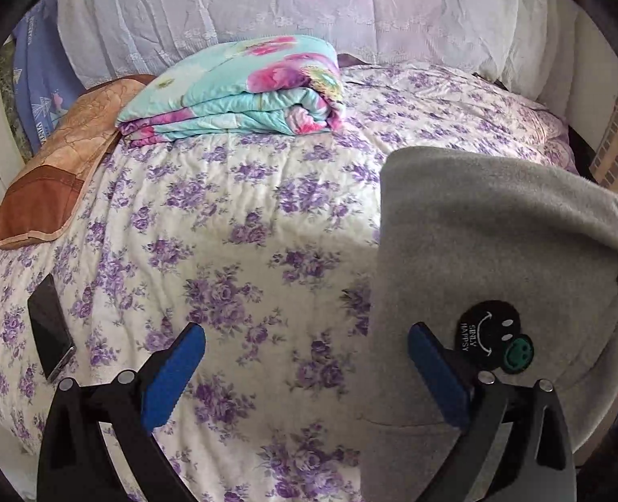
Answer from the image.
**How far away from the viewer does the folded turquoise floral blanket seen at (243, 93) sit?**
about 34.5 centimetres

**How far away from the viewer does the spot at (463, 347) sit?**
about 10.0 centimetres

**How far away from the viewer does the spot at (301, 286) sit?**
about 23.2 centimetres

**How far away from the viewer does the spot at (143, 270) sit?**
about 22.9 centimetres

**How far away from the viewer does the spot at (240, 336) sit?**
about 20.2 centimetres

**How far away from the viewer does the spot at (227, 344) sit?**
about 19.6 centimetres

